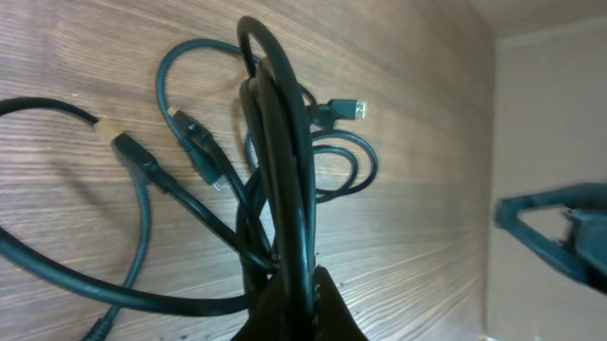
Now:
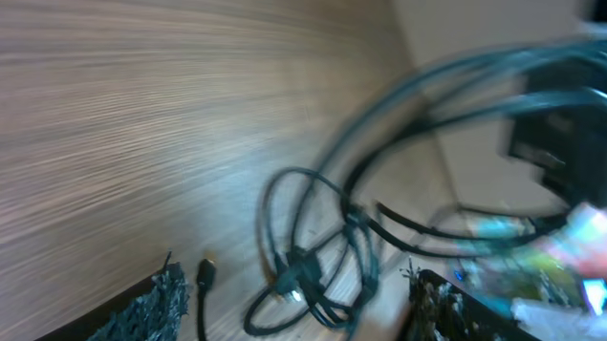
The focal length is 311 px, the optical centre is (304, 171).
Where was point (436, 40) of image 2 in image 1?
[524, 142]
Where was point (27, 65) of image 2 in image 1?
[176, 35]
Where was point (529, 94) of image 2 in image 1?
moved
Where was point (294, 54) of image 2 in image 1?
[391, 107]
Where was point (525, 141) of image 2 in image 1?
moved
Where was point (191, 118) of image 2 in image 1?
hidden
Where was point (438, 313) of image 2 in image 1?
on the gripper
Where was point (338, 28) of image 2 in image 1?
[438, 96]
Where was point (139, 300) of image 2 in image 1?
on the gripper
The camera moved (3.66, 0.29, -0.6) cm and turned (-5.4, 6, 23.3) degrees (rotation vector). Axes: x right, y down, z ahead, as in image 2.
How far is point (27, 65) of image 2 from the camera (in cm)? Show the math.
In image 1: (176, 35)
Lens distortion: small
Corrected for the turn = (176, 35) rotated by (5.4, -6, -23.3) degrees = (75, 66)
Parallax in x = 75 - 27 = 48 px
Pixels from centre = 75 - 304 = -229 px
Depth = (focal length · move right - pixels from centre · move ahead) / parallax = (311 · 3.66 - (-229) · (-0.6)) / 48 = (1138.26 - 137.4) / 48 = 1000.86 / 48 = 20.9 cm
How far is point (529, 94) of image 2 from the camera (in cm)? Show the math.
In image 1: it moved, so can't triangulate
Estimated depth ≈ 17.5 cm
